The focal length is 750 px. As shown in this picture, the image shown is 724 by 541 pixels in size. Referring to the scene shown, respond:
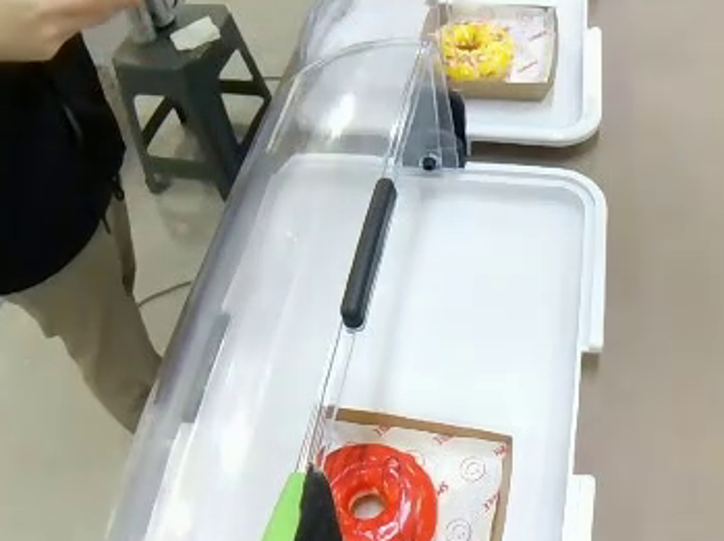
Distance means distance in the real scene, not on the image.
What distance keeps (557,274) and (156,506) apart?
362 millimetres

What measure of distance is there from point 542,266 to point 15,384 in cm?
151.3

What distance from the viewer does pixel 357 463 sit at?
0.497 meters

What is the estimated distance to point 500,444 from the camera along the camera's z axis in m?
0.506

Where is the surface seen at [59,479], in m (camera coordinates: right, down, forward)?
(-0.680, 0.458, 1.536)

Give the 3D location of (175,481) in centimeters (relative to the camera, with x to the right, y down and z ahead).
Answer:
(-10.4, 11.5, 39.3)

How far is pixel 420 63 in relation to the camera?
52.0 cm

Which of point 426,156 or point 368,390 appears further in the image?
point 426,156

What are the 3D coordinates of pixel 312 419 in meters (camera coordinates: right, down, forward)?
(-0.025, 0.073, 0.365)

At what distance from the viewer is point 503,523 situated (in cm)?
47.8

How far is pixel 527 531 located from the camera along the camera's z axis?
477mm

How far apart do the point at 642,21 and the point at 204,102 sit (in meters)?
1.197

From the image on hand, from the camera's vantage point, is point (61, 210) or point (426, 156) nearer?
point (426, 156)

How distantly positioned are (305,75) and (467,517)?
34.4 centimetres

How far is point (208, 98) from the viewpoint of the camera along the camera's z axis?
1.761 metres

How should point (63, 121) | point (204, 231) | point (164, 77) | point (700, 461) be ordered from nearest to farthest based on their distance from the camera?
point (700, 461) < point (63, 121) < point (164, 77) < point (204, 231)

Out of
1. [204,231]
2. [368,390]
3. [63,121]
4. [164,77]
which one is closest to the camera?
[368,390]

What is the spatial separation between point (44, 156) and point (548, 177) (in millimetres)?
498

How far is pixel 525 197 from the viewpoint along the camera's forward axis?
64.0 cm

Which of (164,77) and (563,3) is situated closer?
(563,3)

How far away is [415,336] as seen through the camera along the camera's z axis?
583 mm

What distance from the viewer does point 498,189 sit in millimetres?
644

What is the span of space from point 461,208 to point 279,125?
0.616ft
